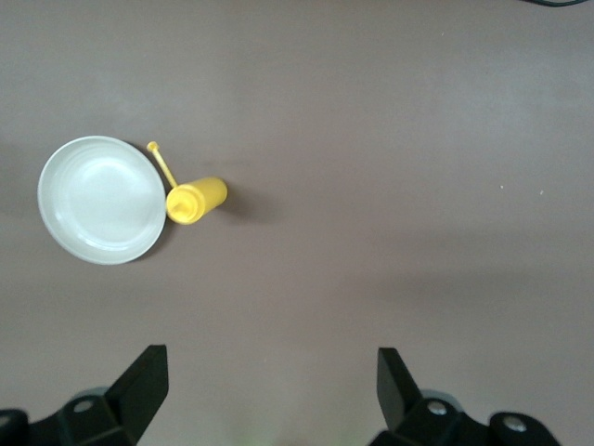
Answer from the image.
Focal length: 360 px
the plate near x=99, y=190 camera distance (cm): 56.8
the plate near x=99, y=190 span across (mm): 199
